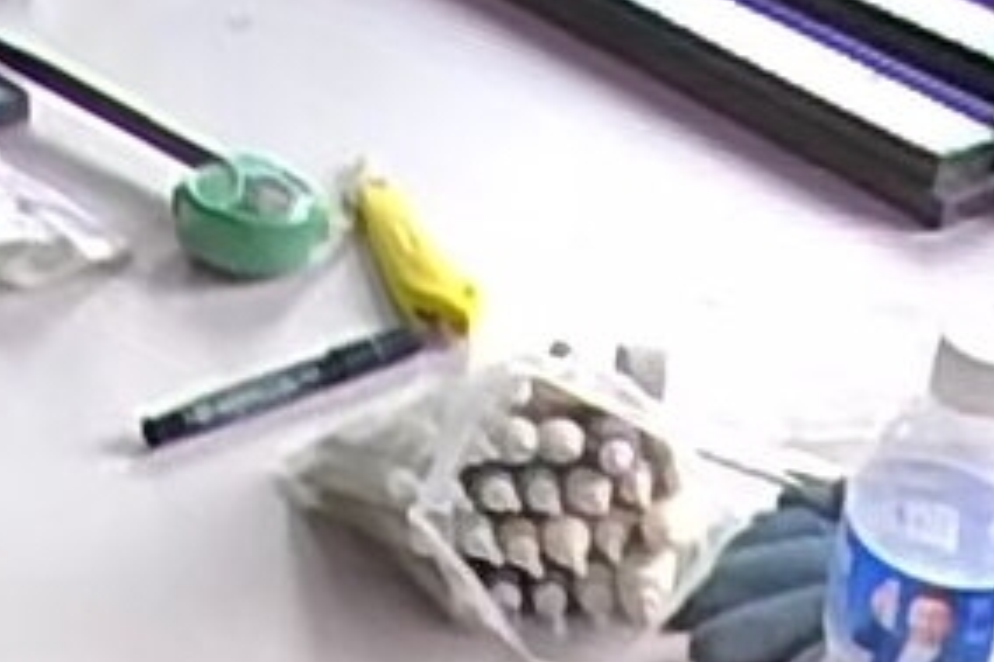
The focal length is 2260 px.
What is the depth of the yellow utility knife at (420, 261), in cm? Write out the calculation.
Edges: (347, 182), (470, 333)
Physical size parallel to the image plane ~ 9.4 cm
Size in pixels = sqrt((470 - 347)**2 + (333 - 182)**2) = 195 px
Distance = focal length * physical size / size in pixels = 2260 * 9.4 / 195 = 108.9 cm
